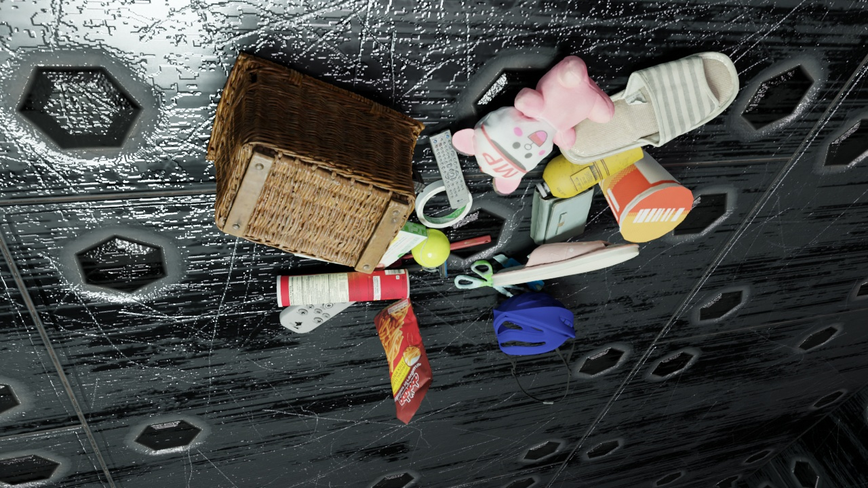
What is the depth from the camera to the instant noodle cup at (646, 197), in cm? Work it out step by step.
Edges: (622, 237), (691, 191)
Actual size parallel to the image plane: about 13.8 cm
Size in pixels = sqrt((691 - 622)^2 + (237 - 191)^2) = 83 px
Focal length: about 620 px
Distance from the camera = focal length * actual size / size in pixels = 620 * 13.8 / 83 = 103.1 cm
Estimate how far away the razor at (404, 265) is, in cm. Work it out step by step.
Edges: (378, 265), (447, 273)
Actual size parallel to the image plane: about 12.4 cm
Size in pixels = sqrt((447 - 378)^2 + (273 - 265)^2) = 69 px
Distance from the camera = focal length * actual size / size in pixels = 620 * 12.4 / 69 = 111.4 cm
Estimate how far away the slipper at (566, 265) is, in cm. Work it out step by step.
Edges: (492, 281), (639, 250)
Actual size parallel to the image plane: about 26.9 cm
Size in pixels = sqrt((639 - 492)^2 + (281 - 250)^2) = 150 px
Distance from the camera = focal length * actual size / size in pixels = 620 * 26.9 / 150 = 111.2 cm
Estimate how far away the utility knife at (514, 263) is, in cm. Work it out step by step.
Edges: (496, 254), (542, 288)
Actual size parallel to the image plane: about 11.1 cm
Size in pixels = sqrt((542 - 496)^2 + (288 - 254)^2) = 57 px
Distance from the camera = focal length * actual size / size in pixels = 620 * 11.1 / 57 = 120.7 cm
